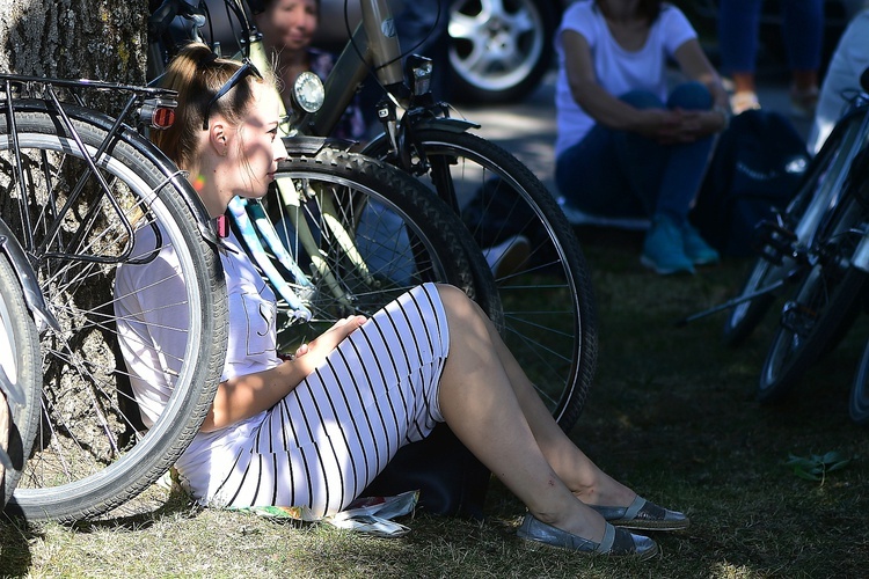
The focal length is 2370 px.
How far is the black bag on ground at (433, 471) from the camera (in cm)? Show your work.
Opposite edges: (362, 494), (487, 494)
Actual size ≈ 29.0 cm
Size in pixels = 487 − 362 = 125 px
Distance = focal length × actual size / size in pixels = 2370 × 29.0 / 125 = 549.8 cm
